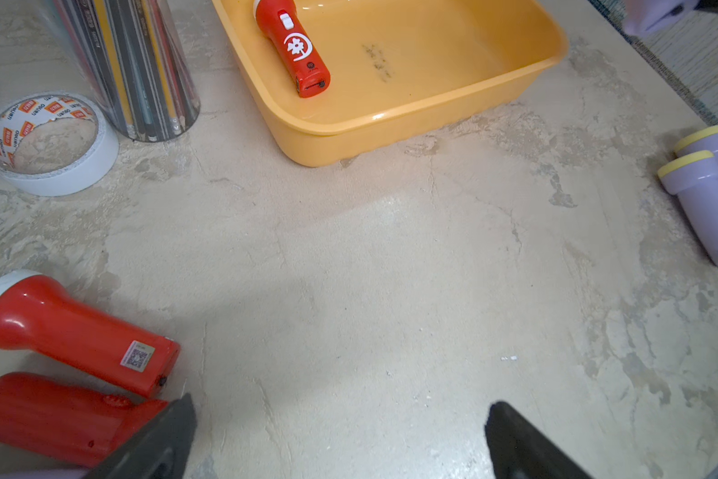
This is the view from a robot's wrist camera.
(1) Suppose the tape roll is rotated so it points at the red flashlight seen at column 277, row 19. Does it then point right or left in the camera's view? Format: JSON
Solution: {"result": "right"}
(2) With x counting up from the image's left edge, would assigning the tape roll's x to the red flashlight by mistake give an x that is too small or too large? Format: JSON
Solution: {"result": "too small"}
